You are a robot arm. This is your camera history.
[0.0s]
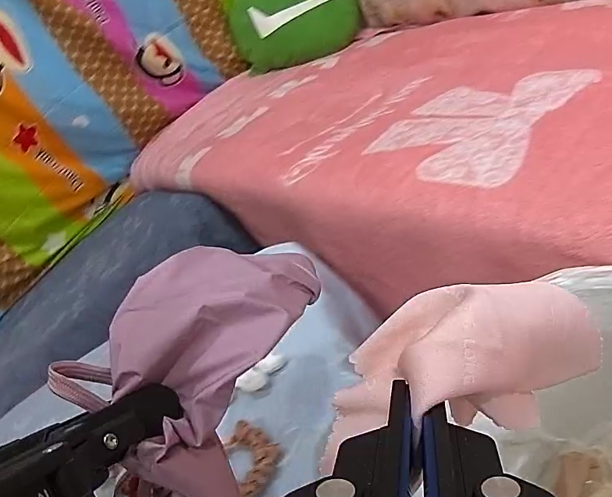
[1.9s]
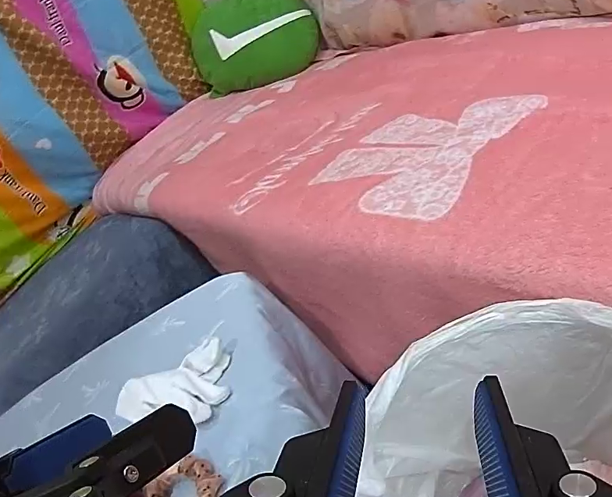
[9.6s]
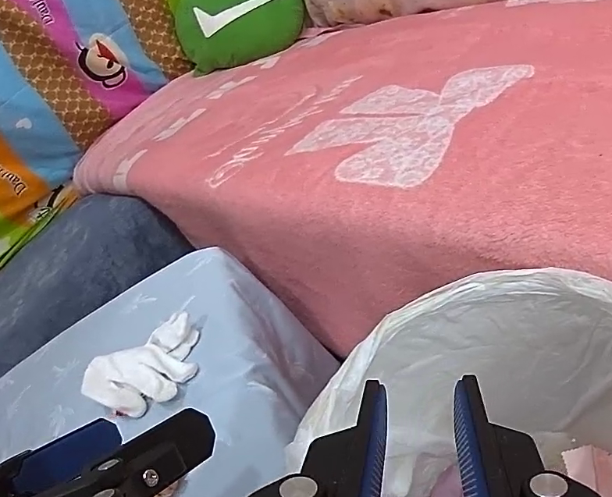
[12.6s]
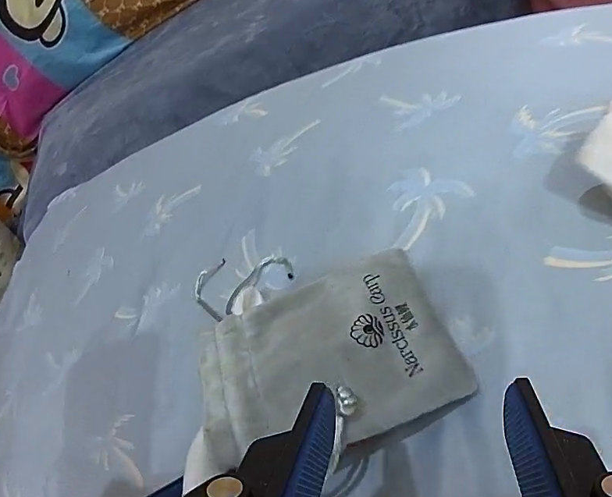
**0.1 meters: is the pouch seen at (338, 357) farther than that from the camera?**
yes

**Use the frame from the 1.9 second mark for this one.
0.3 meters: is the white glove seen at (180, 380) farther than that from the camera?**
yes

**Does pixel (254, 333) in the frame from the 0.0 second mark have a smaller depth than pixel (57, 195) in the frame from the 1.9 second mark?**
yes

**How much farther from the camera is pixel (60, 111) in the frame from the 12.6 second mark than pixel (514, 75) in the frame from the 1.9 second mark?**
0.119 meters

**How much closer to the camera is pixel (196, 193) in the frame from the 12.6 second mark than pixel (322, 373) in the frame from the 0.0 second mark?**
0.053 meters

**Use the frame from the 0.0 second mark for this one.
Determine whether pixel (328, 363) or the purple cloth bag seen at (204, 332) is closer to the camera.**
the purple cloth bag seen at (204, 332)

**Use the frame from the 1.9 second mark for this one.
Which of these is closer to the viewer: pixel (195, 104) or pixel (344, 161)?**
pixel (344, 161)

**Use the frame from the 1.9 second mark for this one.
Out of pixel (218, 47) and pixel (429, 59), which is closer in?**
pixel (429, 59)

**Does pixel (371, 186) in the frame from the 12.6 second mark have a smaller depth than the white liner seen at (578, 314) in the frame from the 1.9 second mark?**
yes

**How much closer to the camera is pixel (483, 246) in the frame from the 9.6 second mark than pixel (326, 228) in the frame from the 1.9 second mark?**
0.167 meters

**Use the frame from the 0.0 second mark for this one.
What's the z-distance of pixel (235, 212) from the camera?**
around 0.837 meters

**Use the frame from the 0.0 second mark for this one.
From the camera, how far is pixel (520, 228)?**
around 0.354 meters

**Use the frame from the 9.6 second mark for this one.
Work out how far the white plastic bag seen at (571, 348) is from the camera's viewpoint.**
around 0.302 meters

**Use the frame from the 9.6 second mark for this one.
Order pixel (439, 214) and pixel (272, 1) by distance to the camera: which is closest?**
pixel (439, 214)

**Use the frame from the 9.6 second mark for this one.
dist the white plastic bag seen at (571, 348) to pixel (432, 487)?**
around 0.171 meters

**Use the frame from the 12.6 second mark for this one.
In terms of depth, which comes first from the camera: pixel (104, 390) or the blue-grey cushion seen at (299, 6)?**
pixel (104, 390)

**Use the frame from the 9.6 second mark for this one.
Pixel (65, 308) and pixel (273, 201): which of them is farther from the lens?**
pixel (65, 308)

